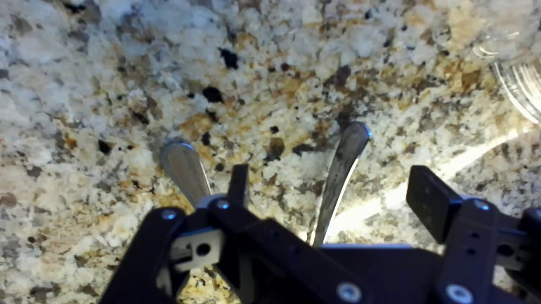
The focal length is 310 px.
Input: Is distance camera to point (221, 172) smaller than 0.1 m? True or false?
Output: False.
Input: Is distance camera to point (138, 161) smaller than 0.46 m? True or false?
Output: True.
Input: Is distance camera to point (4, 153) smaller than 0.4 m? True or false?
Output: True.
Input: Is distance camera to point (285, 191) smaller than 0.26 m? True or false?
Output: True.
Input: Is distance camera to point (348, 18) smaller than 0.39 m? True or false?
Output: True.
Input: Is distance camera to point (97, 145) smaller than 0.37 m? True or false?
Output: True.
